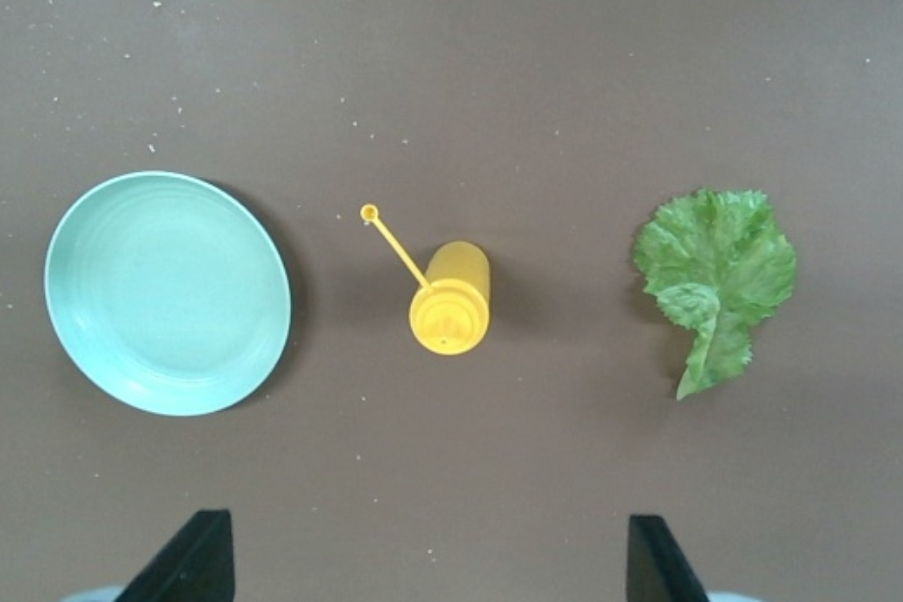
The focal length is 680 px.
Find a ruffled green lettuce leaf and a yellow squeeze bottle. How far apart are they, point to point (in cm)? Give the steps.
Ruffled green lettuce leaf: at (715, 280), depth ~ 52.4 cm
Yellow squeeze bottle: at (446, 301), depth ~ 39.2 cm
Difference across the image ~ 20.4 cm
Depth difference = 52.4 - 39.2 = 13.2 cm
Straight-line distance = sqrt(difference across the image**2 + depth difference**2) = sqrt(20.4**2 + 13.2**2) = 24.3 cm
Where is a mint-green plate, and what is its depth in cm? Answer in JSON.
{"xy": [169, 294], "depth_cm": 54.8}
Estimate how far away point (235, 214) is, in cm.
52.4
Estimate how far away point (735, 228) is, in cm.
51.2
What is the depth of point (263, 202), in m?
0.534
